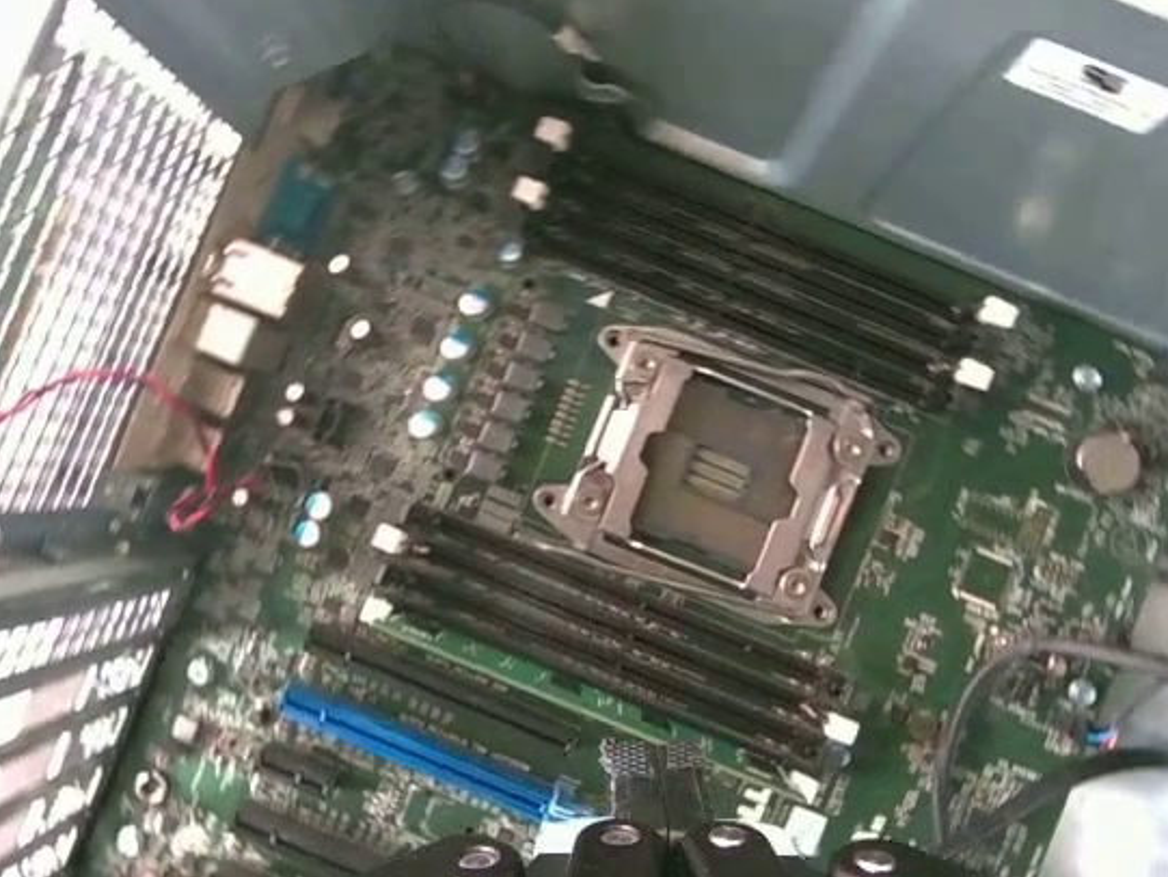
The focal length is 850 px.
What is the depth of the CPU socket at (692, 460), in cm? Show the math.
Actual size ≈ 8.4 cm
Edges: (595, 424), (844, 517)
Apparent size = √((844 − 595)² + (517 − 424)²) = 266 px
Distance = focal length × actual size / apparent size = 850 × 8.4 / 266 = 26.8 cm
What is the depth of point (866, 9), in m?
0.18
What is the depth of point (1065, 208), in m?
0.22
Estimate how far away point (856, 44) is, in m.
0.19
